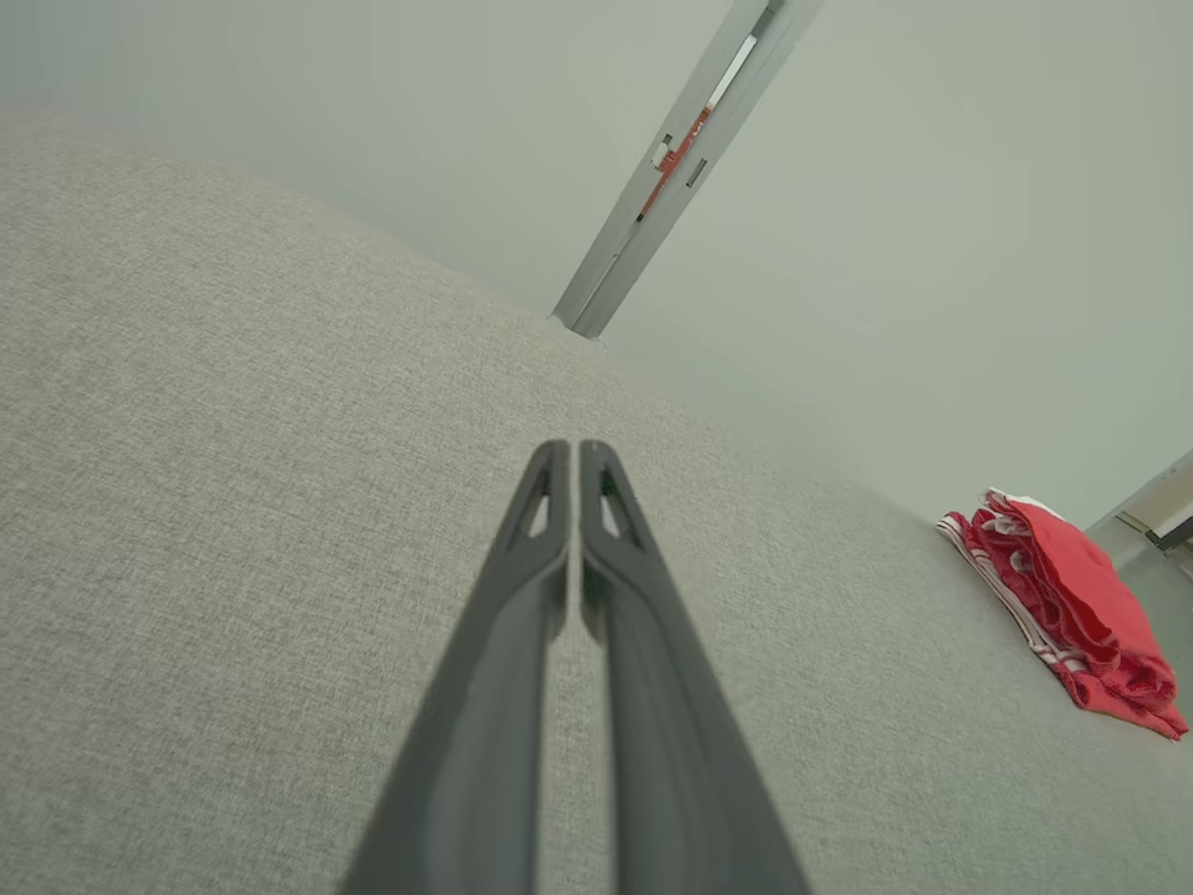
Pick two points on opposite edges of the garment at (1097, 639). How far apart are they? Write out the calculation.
True size ≈ 26.8 cm
Edges: (985, 494), (1175, 740)
Size in the image = sqrt((1175 - 985)^2 + (740 - 494)^2) = 311 px
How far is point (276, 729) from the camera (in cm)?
17.5
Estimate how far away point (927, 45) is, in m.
0.635
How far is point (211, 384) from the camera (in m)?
0.251
